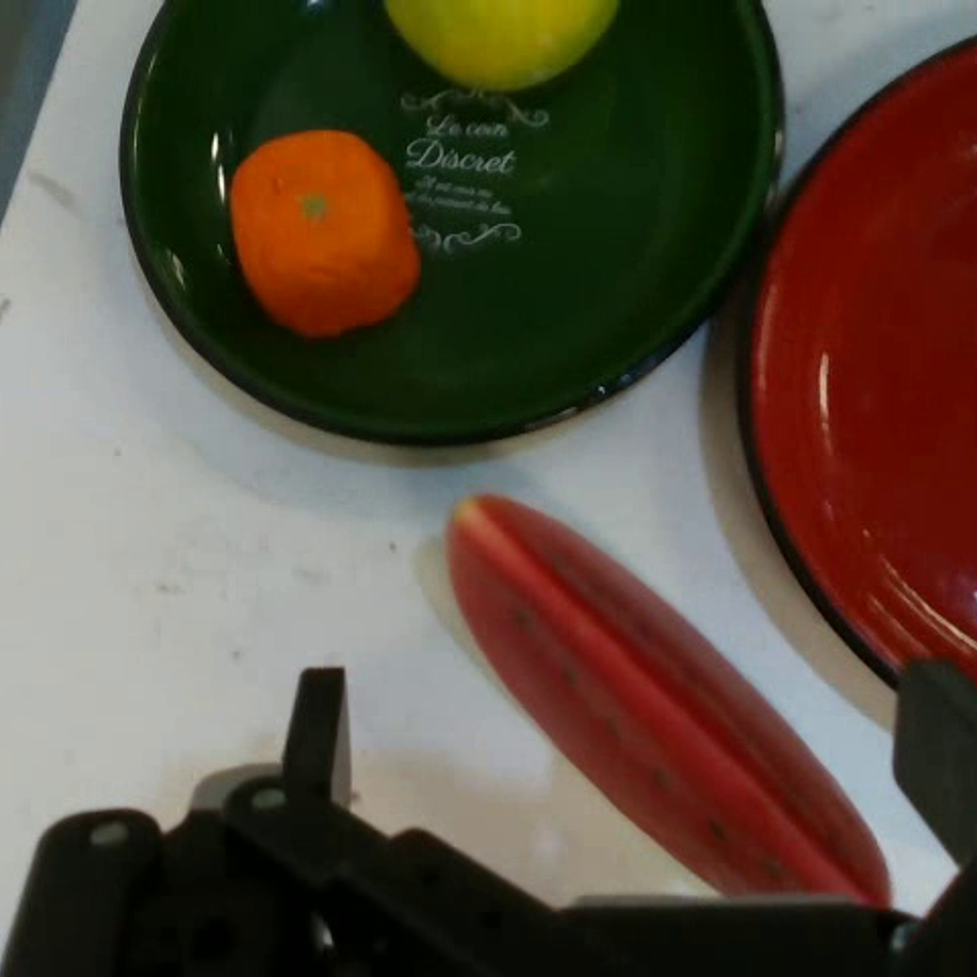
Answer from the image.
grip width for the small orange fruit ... 2.3 inches
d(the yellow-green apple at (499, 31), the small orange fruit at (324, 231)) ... 3.3 inches
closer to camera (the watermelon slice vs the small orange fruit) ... The watermelon slice
